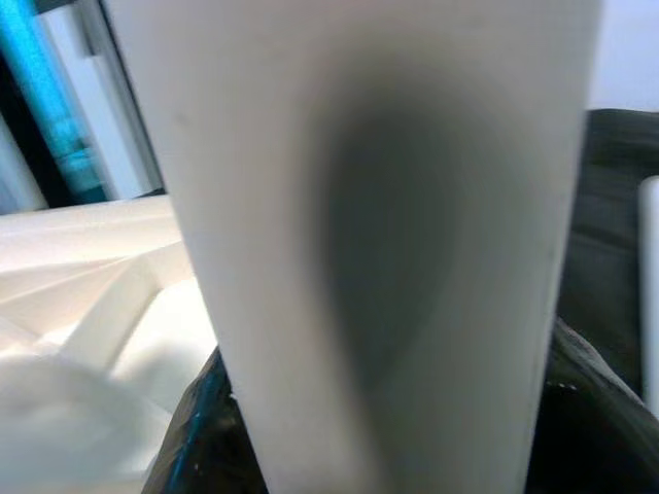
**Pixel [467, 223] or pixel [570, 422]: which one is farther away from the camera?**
Pixel [570, 422]

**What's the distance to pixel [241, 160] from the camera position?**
~4.4cm

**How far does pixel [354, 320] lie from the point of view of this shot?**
~4.1cm

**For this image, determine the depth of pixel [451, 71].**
~3.8cm

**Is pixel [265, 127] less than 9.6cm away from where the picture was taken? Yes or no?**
Yes

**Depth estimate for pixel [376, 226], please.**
~3.8cm

